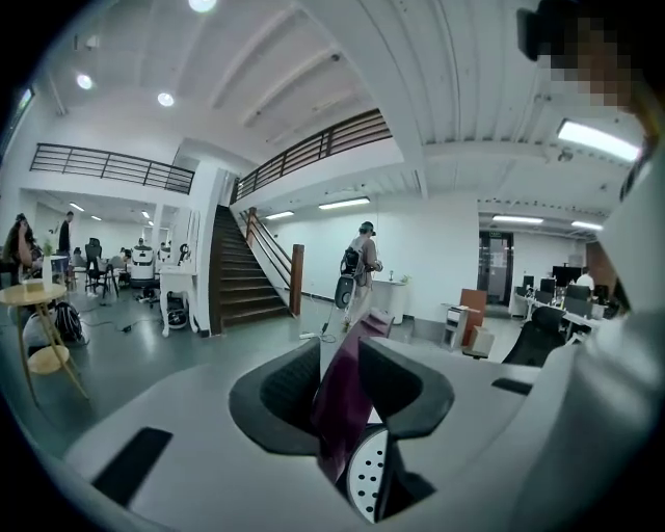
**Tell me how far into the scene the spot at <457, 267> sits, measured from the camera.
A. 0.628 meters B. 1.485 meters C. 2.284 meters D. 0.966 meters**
C.

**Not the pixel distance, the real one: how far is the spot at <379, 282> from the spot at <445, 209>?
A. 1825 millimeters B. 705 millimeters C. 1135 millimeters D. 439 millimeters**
A.

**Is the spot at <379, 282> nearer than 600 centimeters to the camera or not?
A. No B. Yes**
B.

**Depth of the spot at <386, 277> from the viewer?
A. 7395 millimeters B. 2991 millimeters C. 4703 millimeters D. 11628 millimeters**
B.

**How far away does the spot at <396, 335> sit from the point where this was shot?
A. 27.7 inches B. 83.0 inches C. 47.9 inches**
B.

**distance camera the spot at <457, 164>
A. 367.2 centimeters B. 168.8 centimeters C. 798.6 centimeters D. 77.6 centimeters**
B.

